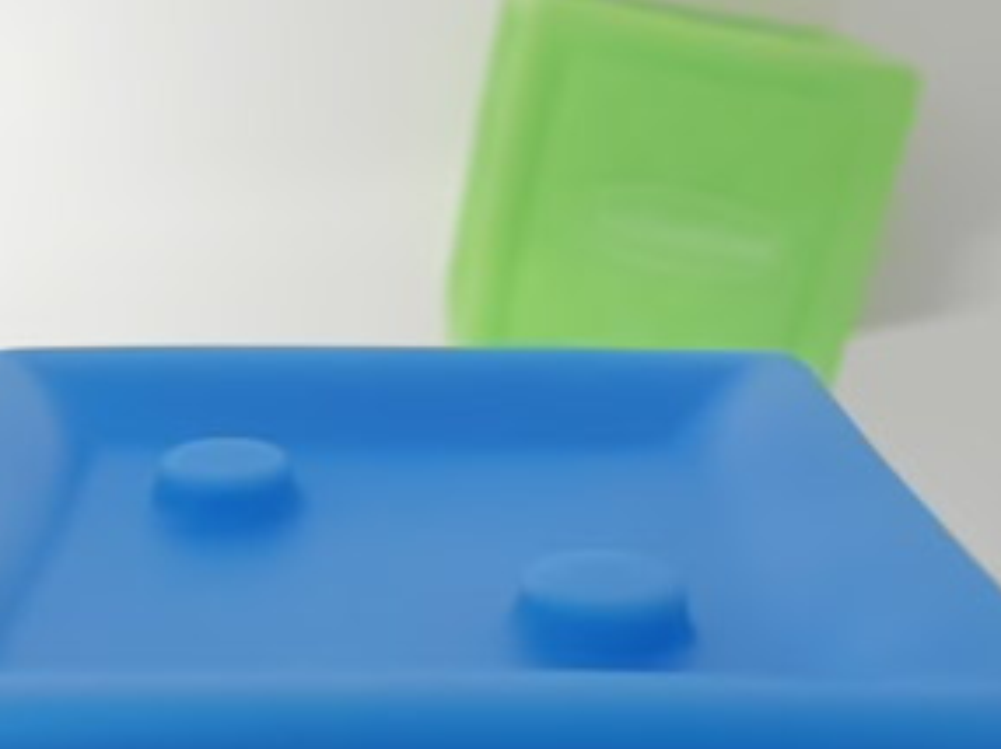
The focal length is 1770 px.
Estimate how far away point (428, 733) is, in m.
0.070
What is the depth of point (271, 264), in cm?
30.0
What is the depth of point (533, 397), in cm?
10.5
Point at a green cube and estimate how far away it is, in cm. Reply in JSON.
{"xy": [680, 187], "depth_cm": 24.3}
